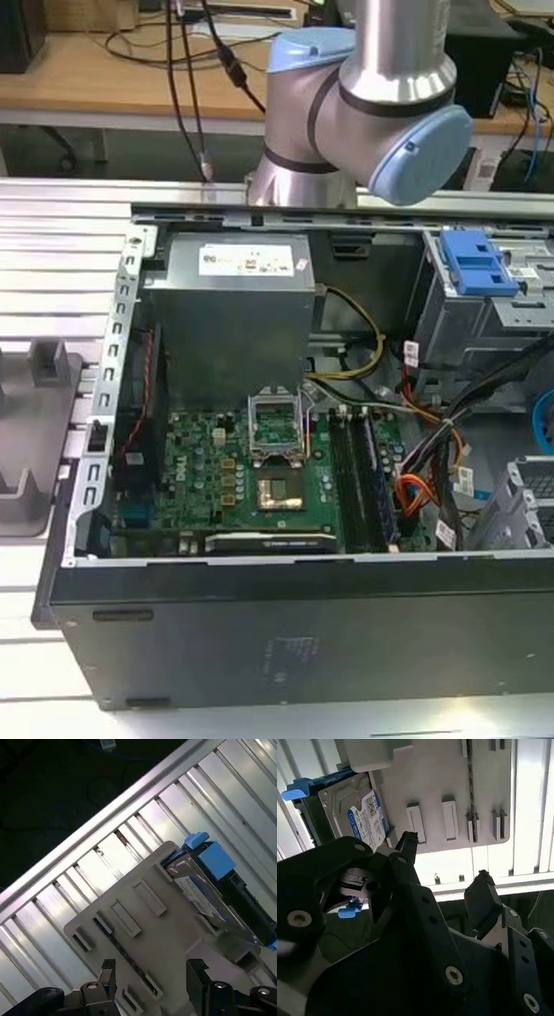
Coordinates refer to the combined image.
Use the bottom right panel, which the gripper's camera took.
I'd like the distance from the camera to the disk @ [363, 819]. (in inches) 9.3 inches.
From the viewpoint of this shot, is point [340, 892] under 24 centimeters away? Yes.
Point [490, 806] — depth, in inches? 11.8 inches.
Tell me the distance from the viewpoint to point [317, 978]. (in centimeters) 6.1 centimeters.
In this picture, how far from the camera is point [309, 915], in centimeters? 6.5 centimeters.
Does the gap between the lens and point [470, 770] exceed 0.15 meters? Yes.
